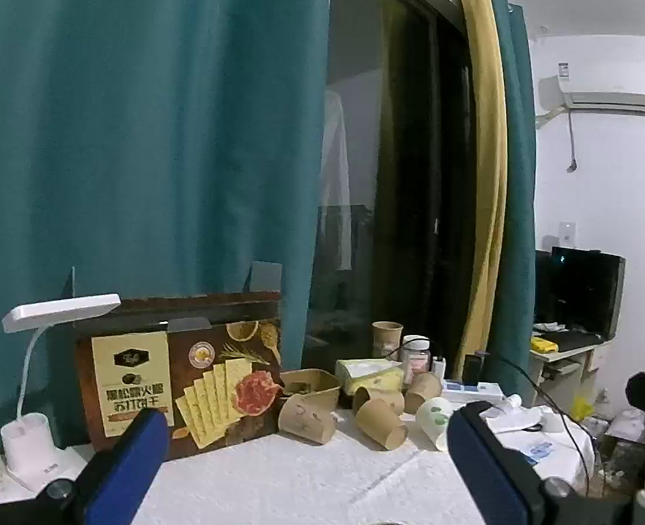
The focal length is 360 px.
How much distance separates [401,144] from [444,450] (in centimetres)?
122.1

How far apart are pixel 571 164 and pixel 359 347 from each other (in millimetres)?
1809

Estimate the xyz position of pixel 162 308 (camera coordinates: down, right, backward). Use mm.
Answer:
(59, -220, -464)

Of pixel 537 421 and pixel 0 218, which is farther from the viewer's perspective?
pixel 537 421

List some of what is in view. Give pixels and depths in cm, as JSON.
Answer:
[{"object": "teal curtain", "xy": [103, 112], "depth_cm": 46.6}, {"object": "white-clothed desk", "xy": [250, 508], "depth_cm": 39.0}, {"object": "cracker box", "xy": [180, 372], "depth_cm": 48.1}, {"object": "white lamp", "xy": [29, 441], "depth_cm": 34.2}]

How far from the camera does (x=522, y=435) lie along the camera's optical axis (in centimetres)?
57.9

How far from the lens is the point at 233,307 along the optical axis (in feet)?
1.770

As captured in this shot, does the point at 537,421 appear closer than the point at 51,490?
No

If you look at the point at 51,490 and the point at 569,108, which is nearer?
the point at 51,490

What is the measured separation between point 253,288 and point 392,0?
1495 mm

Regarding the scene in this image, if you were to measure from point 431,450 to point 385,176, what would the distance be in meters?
1.178

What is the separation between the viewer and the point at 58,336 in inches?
18.36

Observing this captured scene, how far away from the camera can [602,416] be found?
5.247 feet

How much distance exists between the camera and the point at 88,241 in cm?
48.1

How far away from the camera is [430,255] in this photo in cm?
134.4

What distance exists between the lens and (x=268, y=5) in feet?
1.940

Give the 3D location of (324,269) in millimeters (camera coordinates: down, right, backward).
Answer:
(28, 10, -1583)

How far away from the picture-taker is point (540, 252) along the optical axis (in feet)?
5.614
